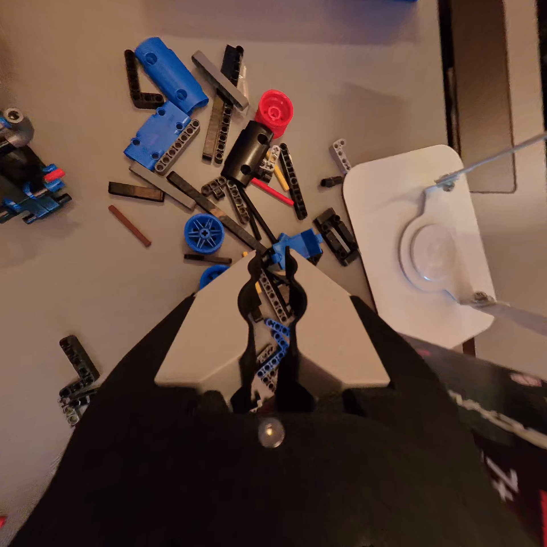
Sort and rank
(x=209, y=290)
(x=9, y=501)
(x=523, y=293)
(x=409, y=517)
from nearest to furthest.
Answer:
(x=409, y=517)
(x=209, y=290)
(x=9, y=501)
(x=523, y=293)

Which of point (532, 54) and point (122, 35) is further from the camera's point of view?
point (532, 54)

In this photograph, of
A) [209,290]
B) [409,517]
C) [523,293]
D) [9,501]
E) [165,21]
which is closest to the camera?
[409,517]

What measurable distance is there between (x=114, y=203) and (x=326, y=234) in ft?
0.590

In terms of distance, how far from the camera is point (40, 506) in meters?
0.043

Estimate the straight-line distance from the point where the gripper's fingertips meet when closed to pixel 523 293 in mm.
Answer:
363

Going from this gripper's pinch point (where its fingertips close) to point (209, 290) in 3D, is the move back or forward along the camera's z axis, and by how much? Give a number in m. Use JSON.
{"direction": "back", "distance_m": 0.056}

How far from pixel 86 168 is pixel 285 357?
222 millimetres

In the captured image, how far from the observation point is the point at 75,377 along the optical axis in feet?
0.561

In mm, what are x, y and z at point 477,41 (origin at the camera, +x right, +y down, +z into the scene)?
(251, -286, 283)

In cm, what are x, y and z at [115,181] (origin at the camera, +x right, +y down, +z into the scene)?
(-12.3, -7.2, 17.9)

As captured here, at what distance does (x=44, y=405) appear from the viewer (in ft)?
0.543

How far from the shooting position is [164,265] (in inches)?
7.41

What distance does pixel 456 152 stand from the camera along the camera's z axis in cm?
27.3

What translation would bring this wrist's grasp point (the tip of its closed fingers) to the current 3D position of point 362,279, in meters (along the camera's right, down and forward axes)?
(0.092, 0.022, 0.086)

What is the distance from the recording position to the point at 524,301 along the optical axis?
11.87 inches

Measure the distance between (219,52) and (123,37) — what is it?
0.243ft

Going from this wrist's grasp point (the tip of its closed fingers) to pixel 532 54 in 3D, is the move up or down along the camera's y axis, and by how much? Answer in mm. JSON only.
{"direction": "up", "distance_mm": 281}

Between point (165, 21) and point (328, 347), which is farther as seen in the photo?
point (165, 21)

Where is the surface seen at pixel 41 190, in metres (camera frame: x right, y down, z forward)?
(-0.137, -0.049, 0.135)

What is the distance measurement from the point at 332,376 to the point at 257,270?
6.8 centimetres

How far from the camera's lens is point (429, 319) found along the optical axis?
0.255 m

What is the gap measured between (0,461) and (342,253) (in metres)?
0.304

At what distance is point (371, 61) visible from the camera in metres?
0.242

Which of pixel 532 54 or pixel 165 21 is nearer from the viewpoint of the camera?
pixel 165 21

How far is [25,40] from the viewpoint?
164mm

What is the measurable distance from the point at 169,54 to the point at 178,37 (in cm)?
2.8
